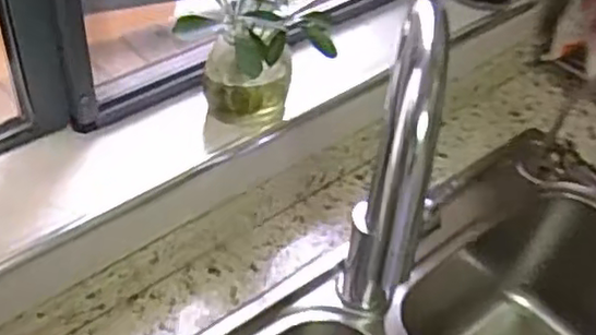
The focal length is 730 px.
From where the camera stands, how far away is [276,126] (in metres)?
0.713

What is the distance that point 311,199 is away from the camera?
781 mm

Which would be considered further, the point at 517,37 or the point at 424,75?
the point at 517,37

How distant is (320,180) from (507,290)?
311mm

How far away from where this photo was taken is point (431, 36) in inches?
16.06

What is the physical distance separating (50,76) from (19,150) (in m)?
0.076

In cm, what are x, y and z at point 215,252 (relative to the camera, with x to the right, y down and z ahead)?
(-8.3, 8.5, 72.2)

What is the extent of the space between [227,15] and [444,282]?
48.9 cm

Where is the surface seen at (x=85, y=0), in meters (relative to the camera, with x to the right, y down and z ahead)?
(-0.184, -0.145, 0.627)

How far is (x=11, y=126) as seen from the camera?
0.653m

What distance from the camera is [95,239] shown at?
0.669 metres

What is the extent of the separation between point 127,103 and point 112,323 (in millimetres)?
208

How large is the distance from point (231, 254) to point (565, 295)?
427 mm

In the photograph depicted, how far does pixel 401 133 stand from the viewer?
15.38 inches

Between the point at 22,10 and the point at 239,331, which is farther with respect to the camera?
the point at 239,331

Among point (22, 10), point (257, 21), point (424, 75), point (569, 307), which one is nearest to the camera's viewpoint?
point (424, 75)

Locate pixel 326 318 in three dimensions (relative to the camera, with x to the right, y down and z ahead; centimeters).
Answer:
(2.7, 14.3, 69.1)

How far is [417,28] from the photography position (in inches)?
16.40

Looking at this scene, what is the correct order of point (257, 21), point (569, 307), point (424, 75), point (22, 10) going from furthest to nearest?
1. point (569, 307)
2. point (257, 21)
3. point (22, 10)
4. point (424, 75)

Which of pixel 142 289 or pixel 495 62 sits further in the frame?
pixel 495 62

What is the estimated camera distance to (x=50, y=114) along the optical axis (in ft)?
2.152

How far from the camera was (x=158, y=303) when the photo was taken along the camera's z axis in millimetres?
677

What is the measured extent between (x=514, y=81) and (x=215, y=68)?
1.537ft
